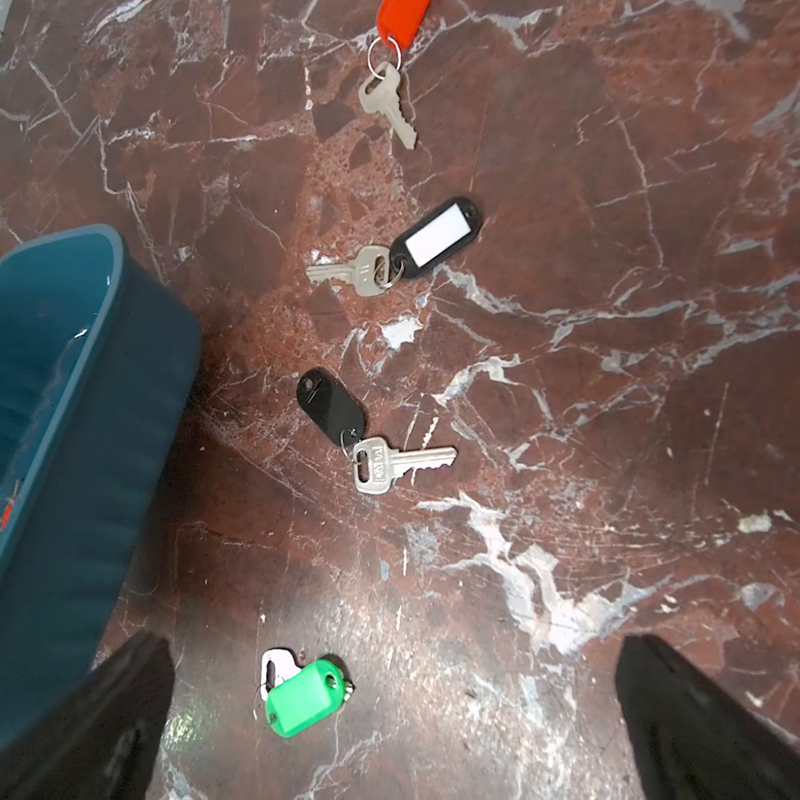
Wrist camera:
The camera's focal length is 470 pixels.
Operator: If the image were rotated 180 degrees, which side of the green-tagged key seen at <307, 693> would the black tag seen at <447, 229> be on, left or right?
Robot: left
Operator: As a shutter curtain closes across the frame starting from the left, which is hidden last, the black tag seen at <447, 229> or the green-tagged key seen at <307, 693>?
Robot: the black tag
